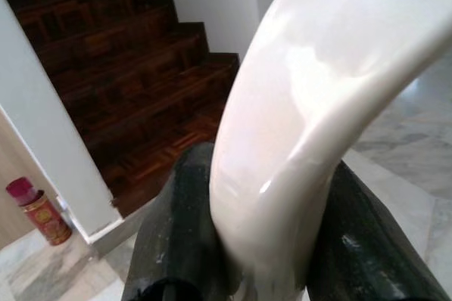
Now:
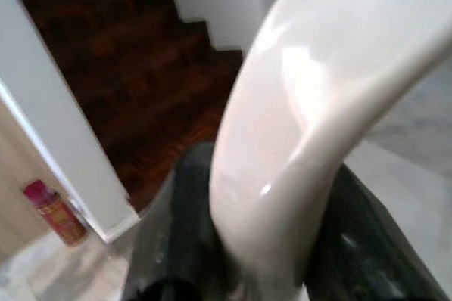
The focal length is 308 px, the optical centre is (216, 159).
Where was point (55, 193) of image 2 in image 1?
[40, 190]
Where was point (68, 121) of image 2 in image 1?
[52, 121]
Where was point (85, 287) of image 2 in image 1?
[65, 288]
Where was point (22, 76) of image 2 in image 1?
[5, 74]
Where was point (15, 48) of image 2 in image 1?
out of view
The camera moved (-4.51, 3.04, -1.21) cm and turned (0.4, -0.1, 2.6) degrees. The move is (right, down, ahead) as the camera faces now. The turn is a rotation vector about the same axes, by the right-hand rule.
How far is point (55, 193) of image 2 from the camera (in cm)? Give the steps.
Match in image 1: (40, 190)
Lens distortion: small
Without the rotation = (40, 190) rotated by (-0.4, 0.1, -2.6) degrees = (42, 200)
Shift in x = 42 - 55 = -13 px
Pixels from centre = 42 - 216 = -174 px
Depth = (focal length * move right - pixels from centre * move ahead) / shift = (308 * (-4.51) - (-174) * (-1.21)) / (-13) = (-1389.08 - 210.54) / (-13) = -1599.62 / (-13) = 123.0 cm
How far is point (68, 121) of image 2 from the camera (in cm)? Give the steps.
Match in image 1: (52, 121)
Lens distortion: small
Without the rotation = (52, 121) rotated by (-0.4, 0.1, -2.6) degrees = (51, 131)
Shift in x = 51 - 68 = -17 px
Pixels from centre = 51 - 216 = -165 px
Depth = (focal length * move right - pixels from centre * move ahead) / shift = (308 * (-4.51) - (-165) * (-1.21)) / (-17) = (-1389.08 - 199.65) / (-17) = -1588.73 / (-17) = 93.5 cm
